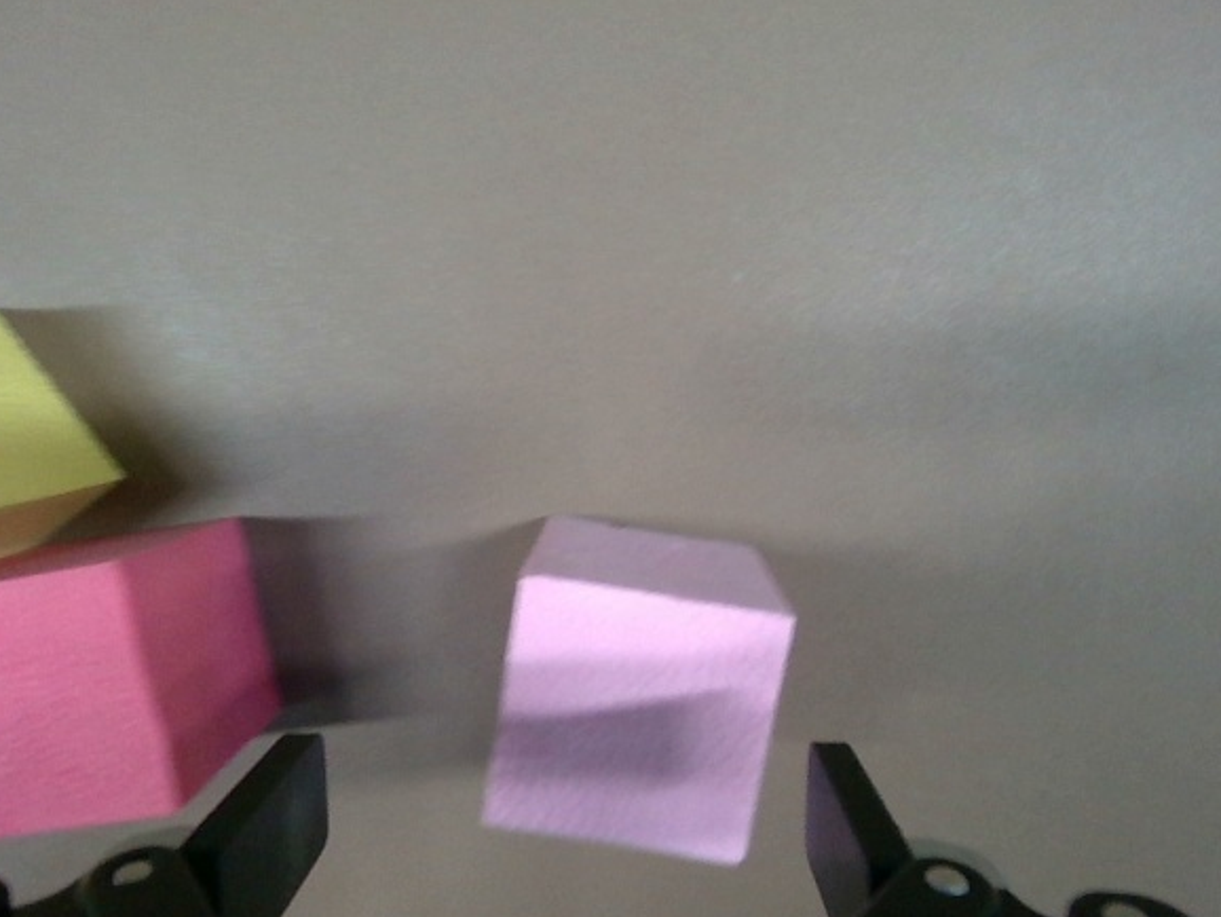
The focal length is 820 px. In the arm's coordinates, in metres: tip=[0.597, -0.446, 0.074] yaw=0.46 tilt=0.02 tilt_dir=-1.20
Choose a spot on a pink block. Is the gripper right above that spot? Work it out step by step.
Pink block: pixel (647, 634)
Going straight down, the gripper lands at: (571, 756)
Gap right in the picture ≈ 0.017 m
Gap up in the picture ≈ 0.027 m
Picture right, in the arm's axes = (cos(yaw), sin(yaw)) = (cos(0.46), sin(0.46)) = (0.896, 0.444)
Picture up, in the arm's axes = (-sin(yaw), cos(yaw)) = (-0.444, 0.896)
Move = gap right · picture right + gap up · picture up = 0.017 · (0.896, 0.444) + 0.027 · (-0.444, 0.896) = (0.003, 0.032) m
Goal = tip + move = (0.597, -0.446) + (0.003, 0.032) = (0.600, -0.414) m
Distance to move = √(0.003² + 0.032²) = 0.032 m
Lined up (within 0.02 m)? 0.032 ≥ 0.02, so no
